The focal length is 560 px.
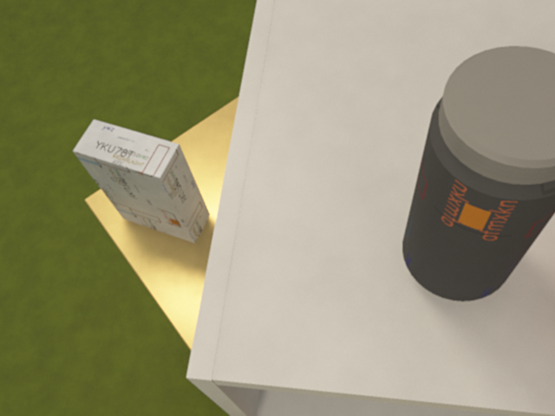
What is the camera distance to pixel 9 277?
1.658 meters

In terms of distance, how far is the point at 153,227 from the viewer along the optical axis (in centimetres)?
97.7

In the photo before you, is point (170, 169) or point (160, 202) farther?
point (160, 202)

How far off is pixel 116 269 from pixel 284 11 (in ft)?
4.391

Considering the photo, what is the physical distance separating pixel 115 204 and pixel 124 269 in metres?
0.728

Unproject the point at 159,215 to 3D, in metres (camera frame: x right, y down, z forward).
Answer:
(-0.195, 0.012, 0.911)

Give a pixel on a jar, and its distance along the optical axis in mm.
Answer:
(498,166), 195 mm

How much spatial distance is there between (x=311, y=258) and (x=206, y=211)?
656mm

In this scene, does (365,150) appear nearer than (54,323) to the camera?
Yes

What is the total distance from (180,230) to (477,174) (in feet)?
2.524

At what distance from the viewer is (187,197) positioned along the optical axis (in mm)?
879

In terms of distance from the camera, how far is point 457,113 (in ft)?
0.660

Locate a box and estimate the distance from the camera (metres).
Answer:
(144, 179), 0.802 metres

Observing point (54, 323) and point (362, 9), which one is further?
point (54, 323)

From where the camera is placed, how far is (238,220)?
0.348 meters

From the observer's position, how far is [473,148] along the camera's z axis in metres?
0.196

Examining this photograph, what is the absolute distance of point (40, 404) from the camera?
1.468m

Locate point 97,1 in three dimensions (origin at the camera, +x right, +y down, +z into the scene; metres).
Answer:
(-0.718, -0.826, 2.211)

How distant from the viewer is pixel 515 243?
24.0 cm
